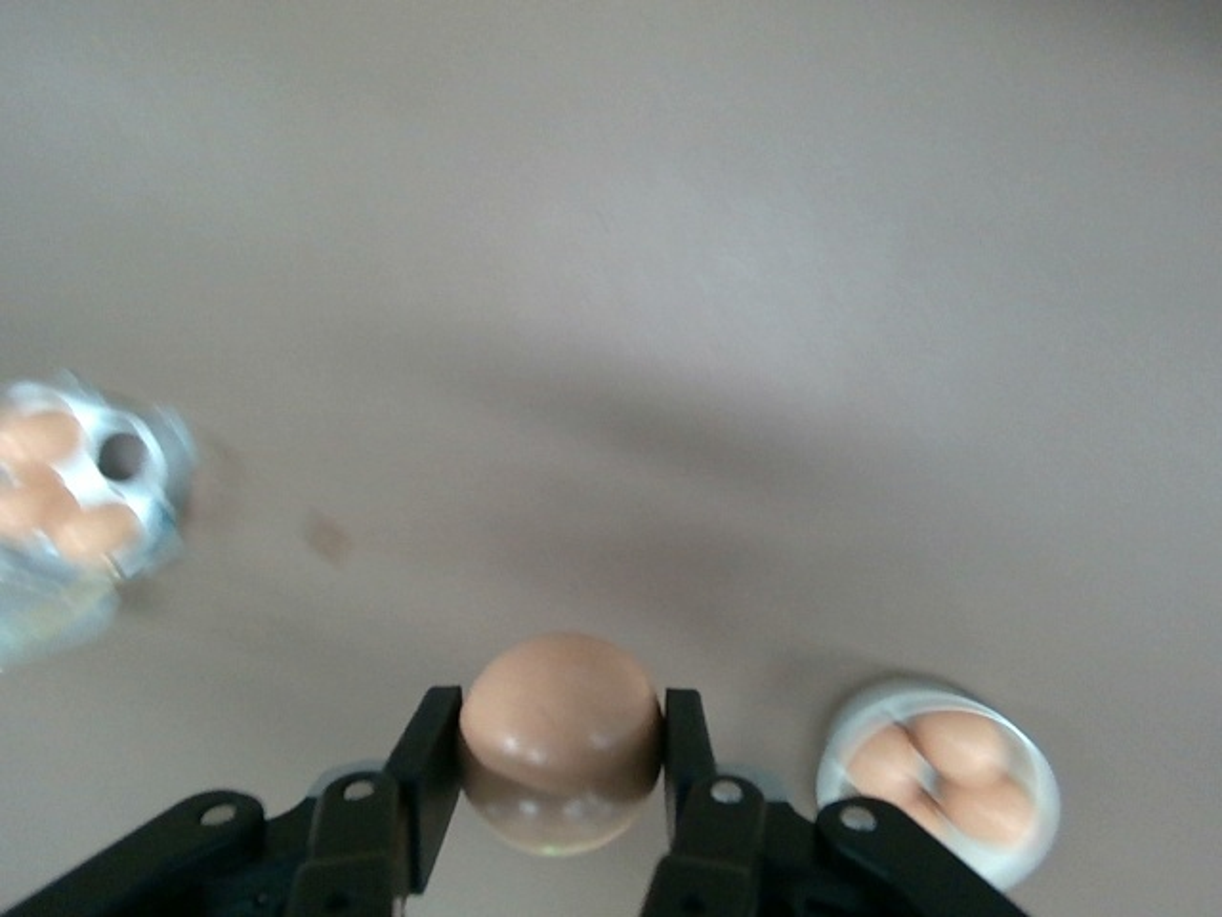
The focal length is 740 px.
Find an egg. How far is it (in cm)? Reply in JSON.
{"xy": [965, 744], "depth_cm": 39.1}
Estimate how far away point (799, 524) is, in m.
0.433
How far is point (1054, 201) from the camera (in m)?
0.388
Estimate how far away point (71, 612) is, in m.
0.485
